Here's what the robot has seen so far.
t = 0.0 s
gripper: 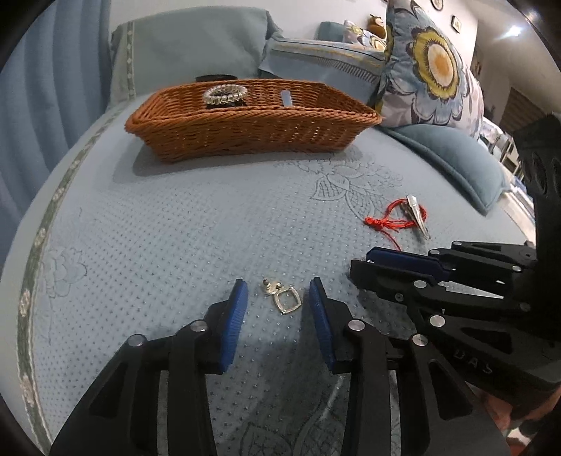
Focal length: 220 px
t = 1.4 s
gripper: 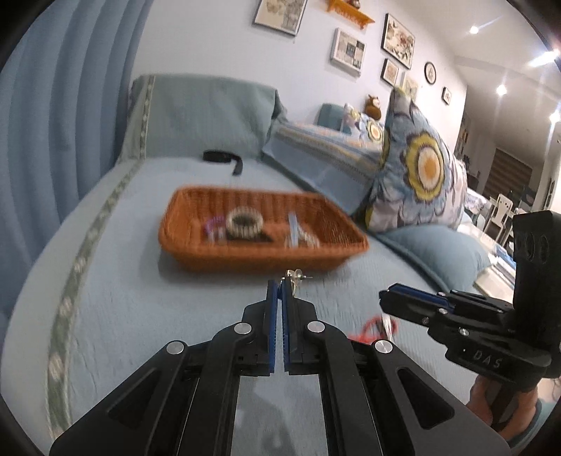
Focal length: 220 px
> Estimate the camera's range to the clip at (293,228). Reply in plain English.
I'd estimate 13.2 inches.
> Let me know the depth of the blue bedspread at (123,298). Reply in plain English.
The depth is 7.7 inches.
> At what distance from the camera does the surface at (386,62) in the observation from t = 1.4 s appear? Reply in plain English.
49.0 inches.
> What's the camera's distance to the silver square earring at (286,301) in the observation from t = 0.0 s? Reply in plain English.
I'd say 4.8 inches.
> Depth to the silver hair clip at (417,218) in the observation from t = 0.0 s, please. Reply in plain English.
Somewhere near 6.7 inches.
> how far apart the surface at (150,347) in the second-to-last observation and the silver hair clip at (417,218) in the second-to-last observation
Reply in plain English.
About 8.5 inches.
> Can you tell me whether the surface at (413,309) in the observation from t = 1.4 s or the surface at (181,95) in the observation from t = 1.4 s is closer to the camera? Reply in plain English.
Looks like the surface at (413,309) in the observation from t = 1.4 s.
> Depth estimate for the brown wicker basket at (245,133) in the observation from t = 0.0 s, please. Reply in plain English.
The depth is 7.8 inches.
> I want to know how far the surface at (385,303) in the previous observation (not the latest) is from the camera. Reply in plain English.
Roughly 4.8 inches from the viewpoint.
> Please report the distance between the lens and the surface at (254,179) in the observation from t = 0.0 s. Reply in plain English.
The depth is 7.7 inches.
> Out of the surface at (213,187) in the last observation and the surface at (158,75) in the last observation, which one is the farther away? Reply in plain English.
The surface at (158,75) in the last observation is farther.
